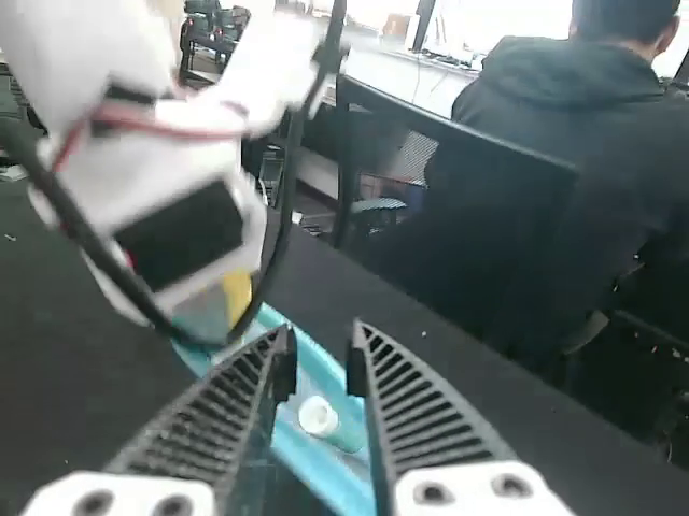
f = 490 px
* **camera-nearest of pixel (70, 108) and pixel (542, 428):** pixel (70, 108)
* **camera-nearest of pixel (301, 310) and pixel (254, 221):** pixel (254, 221)
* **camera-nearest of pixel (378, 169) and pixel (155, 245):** pixel (155, 245)
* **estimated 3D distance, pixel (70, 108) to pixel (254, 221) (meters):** 0.053
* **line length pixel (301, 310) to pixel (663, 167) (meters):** 0.524
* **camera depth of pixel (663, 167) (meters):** 0.644
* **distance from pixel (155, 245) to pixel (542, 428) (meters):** 0.370
